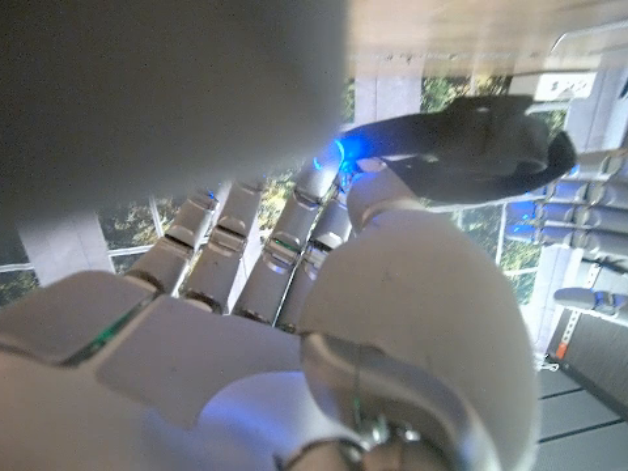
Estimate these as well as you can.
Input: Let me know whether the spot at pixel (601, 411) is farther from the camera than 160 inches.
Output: Nope.
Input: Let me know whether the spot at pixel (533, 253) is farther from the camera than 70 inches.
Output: Nope.
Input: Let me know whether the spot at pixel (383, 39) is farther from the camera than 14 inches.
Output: Nope.
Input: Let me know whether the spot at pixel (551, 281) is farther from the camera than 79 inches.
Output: Nope.
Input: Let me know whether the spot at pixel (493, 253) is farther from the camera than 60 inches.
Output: Nope.
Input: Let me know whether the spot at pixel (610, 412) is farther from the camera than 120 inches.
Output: Nope.
